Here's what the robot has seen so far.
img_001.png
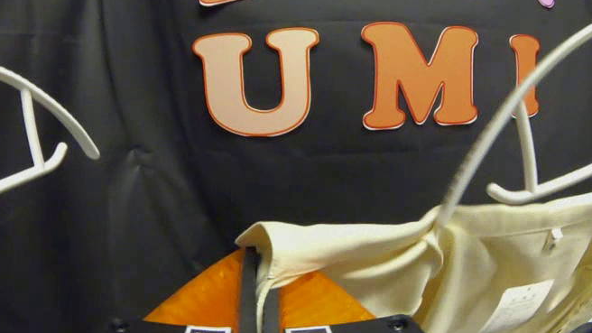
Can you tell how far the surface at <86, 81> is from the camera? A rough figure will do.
58 cm
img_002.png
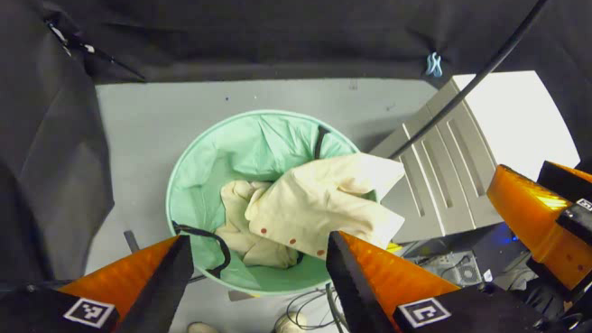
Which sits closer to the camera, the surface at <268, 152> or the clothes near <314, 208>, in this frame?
The clothes near <314, 208>
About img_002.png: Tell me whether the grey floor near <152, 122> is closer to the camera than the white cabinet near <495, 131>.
No
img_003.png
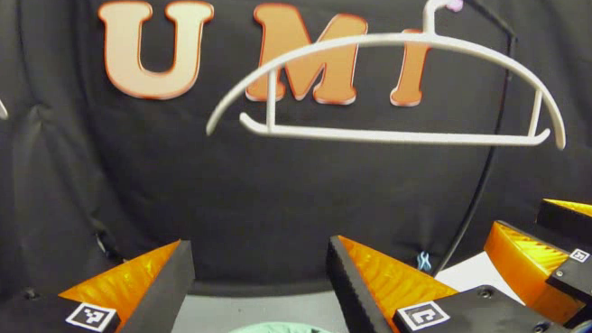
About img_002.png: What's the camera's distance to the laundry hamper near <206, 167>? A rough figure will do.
54 cm
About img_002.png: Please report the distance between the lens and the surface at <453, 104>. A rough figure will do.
55 cm
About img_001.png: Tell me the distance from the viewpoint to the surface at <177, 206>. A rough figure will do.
86 cm
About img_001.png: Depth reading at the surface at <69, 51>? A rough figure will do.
52 cm
